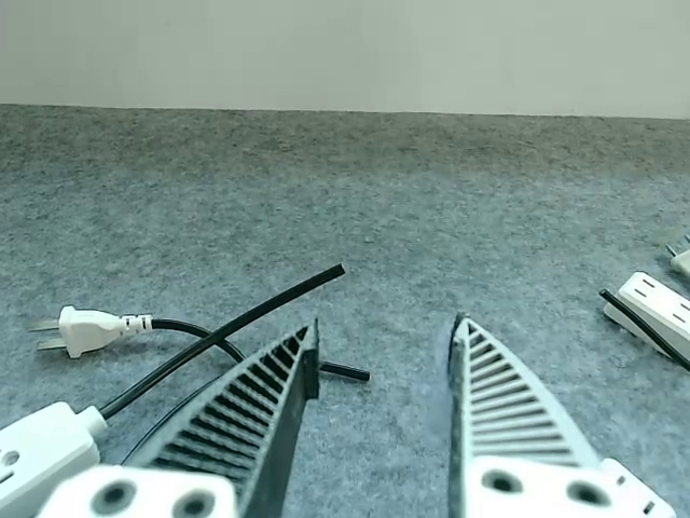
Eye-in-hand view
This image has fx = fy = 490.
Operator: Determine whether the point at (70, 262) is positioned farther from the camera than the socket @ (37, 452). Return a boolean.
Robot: true
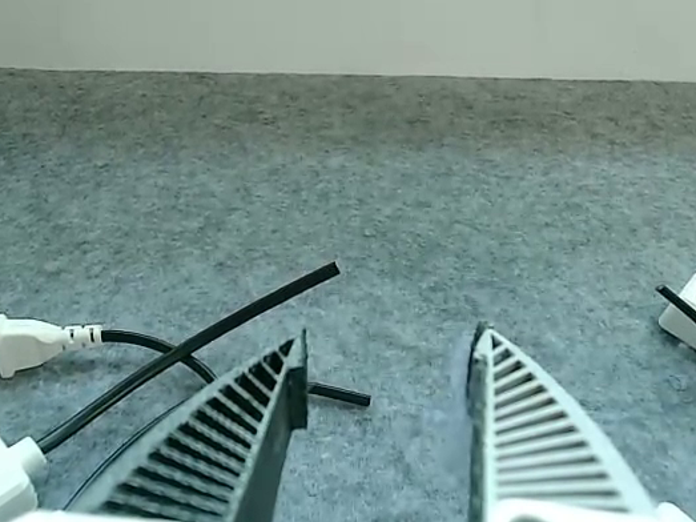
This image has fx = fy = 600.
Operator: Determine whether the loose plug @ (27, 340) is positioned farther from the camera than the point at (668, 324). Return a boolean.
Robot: false
